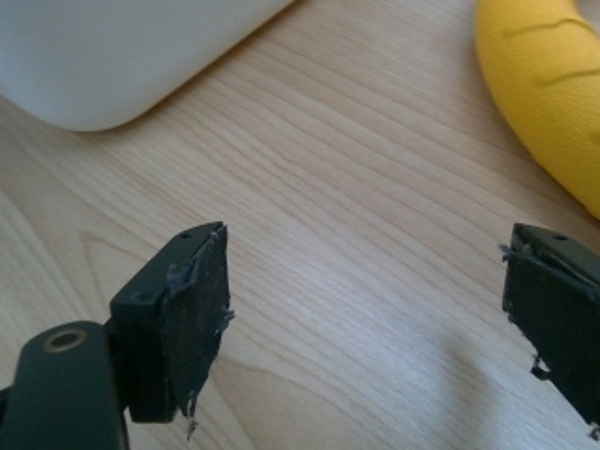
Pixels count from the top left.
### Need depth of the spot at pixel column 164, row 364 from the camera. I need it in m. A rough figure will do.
Close to 0.07 meters.

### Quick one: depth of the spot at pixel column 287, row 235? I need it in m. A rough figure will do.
0.15 meters or so.

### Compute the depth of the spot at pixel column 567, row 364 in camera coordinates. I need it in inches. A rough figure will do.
Around 3 inches.

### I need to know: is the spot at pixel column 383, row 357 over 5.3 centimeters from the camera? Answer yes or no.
Yes

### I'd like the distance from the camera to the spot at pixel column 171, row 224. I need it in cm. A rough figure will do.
It's 16 centimeters away.

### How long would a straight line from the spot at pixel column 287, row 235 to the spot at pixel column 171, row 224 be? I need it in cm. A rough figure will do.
Close to 5 centimeters.

